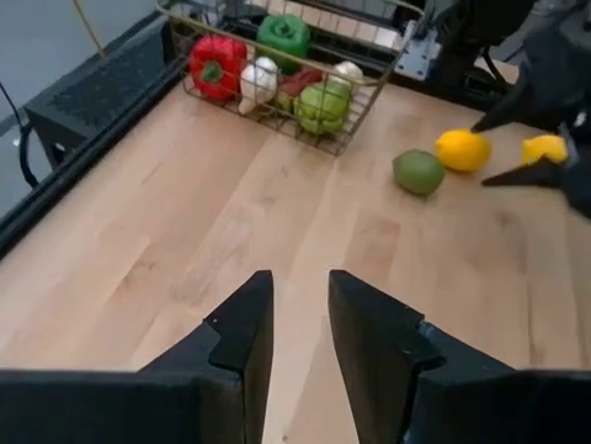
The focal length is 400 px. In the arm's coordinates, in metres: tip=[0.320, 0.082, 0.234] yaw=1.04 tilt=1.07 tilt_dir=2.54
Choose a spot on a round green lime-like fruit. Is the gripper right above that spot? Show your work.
Round green lime-like fruit: at (419, 172)
Spot straight below the gripper: below the picture
Offset right in the picture: about 0.191 m
Offset up in the picture: about 0.294 m
Picture right, in the arm's axes = (cos(yaw), sin(yaw)) = (cos(1.04), sin(1.04)) = (0.506, 0.862)
Picture up, in the arm's axes = (-sin(yaw), cos(yaw)) = (-0.862, 0.506)
Move = offset right * picture right + offset up * picture up = 0.191 * (0.506, 0.862) + 0.294 * (-0.862, 0.506) = (-0.157, 0.313) m
New position = tip + move = (0.320, 0.082) + (-0.157, 0.313) = (0.163, 0.395) m
Distance to move = sqrt((-0.157)^2 + 0.313^2) = 0.350 m
Lined up (within 0.02 m)? 0.350 >= 0.02, so no
